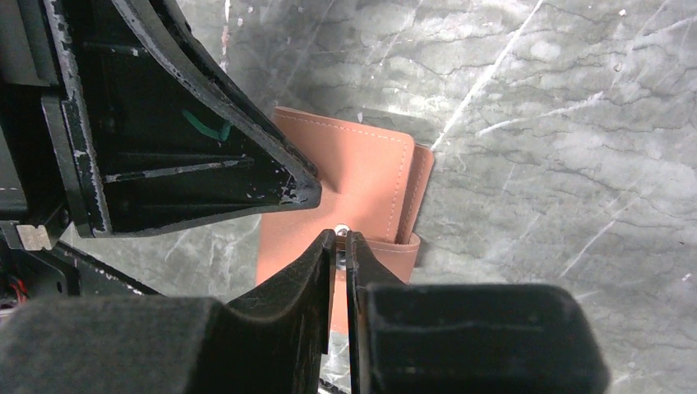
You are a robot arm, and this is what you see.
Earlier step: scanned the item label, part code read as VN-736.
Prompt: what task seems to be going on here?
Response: The robot seems to be handling a small wallet-like item, maybe its flap or fastener.

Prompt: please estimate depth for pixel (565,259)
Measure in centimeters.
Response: ~15.1 centimetres.

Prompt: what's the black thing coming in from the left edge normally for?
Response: gripping and holding objects

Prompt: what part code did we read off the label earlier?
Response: VN-736

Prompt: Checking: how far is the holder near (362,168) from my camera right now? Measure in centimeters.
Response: ~15.9 centimetres.

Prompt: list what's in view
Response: Black gripper parts and a stitched orange-pink item that looks like a small wallet, on a grey marble-look surface.

